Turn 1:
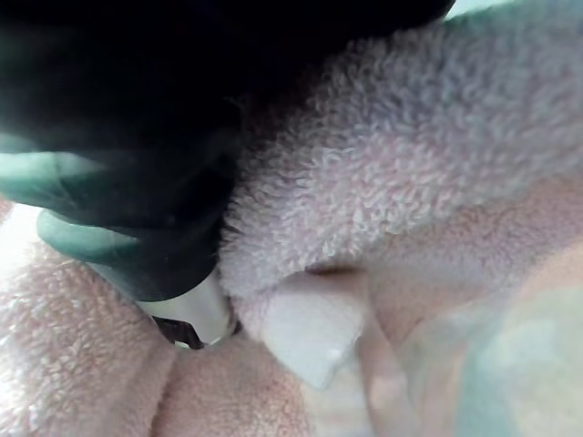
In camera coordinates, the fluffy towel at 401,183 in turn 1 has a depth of 0.073 m.
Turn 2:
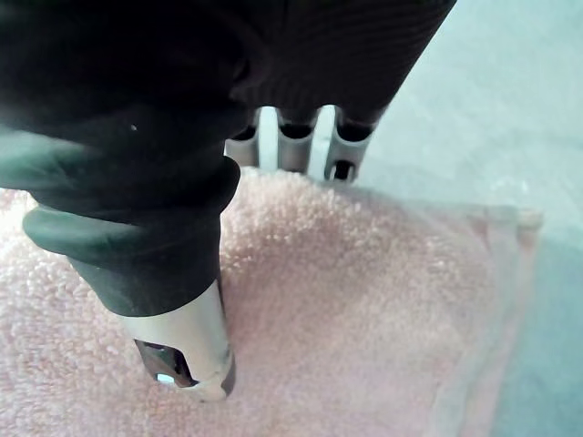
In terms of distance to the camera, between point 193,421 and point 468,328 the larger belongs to point 468,328.
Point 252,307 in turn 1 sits 0.071 m from the camera.
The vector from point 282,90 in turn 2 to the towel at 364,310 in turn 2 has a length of 0.104 m.
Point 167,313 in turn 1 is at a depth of 0.063 m.
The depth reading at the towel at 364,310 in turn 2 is 0.130 m.
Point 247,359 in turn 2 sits 0.122 m from the camera.
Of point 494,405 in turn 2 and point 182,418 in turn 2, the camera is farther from point 494,405 in turn 2.
